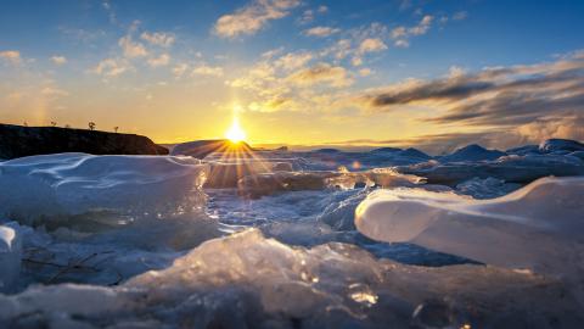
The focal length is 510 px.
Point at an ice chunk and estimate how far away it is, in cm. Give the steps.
Pixel: (324, 180)
Opposite edges: (239, 185), (421, 178)
Span in pixels = √((421 - 239)² + (185 - 178)²) = 182 px
Actual span ≈ 120.0 cm
Distance = focal length · actual span / span in pixels = 510 · 120.0 / 182 = 336.3 cm
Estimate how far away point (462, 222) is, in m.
2.018
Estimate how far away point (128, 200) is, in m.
2.385
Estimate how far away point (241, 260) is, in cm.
204.4
